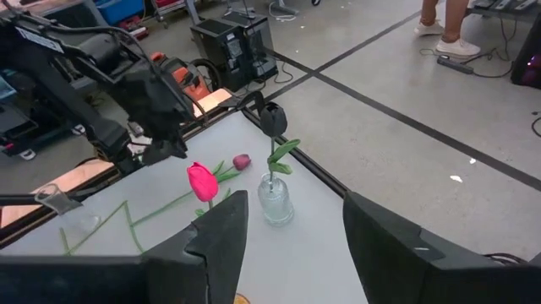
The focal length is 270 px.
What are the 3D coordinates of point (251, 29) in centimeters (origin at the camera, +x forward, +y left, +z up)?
(222.9, 16.5, 102.4)

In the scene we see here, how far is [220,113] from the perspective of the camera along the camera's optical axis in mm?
870

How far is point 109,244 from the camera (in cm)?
62.0

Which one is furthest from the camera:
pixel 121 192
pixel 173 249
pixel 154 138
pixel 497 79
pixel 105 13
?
pixel 105 13

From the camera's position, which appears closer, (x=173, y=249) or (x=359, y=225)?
(x=173, y=249)

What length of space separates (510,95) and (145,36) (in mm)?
4133

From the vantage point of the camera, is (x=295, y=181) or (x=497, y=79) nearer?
(x=295, y=181)

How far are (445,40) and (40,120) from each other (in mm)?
3638

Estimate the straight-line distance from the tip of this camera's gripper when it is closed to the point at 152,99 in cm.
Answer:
39.4

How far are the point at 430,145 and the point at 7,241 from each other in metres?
1.974

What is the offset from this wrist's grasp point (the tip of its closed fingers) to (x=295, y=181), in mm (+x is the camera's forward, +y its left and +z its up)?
(538, -46, -46)

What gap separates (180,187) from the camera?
2.275ft

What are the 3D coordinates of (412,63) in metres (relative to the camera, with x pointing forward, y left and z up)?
(2.350, -1.218, 0.783)

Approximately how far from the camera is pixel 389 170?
64.67 inches

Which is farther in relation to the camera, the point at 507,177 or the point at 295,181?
the point at 507,177

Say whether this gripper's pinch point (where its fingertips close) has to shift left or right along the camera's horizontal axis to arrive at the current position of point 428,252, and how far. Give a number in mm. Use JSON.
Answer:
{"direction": "right", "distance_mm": 25}

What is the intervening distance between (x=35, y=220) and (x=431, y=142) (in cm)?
194.6

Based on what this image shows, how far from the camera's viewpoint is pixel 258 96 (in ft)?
2.875

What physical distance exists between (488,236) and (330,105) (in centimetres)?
129.3

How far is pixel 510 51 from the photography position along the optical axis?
2.183 metres

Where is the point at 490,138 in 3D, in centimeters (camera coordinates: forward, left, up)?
(165.9, -134.6, 9.3)

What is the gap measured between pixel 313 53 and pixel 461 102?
141.5 centimetres

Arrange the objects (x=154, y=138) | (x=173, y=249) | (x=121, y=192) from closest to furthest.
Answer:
1. (x=173, y=249)
2. (x=154, y=138)
3. (x=121, y=192)

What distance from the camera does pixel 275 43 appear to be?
307.5 cm

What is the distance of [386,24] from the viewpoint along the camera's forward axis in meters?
2.908

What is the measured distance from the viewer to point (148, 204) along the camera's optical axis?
678 mm

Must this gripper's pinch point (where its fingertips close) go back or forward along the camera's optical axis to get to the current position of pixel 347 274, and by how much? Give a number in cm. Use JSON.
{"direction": "forward", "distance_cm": 37.5}
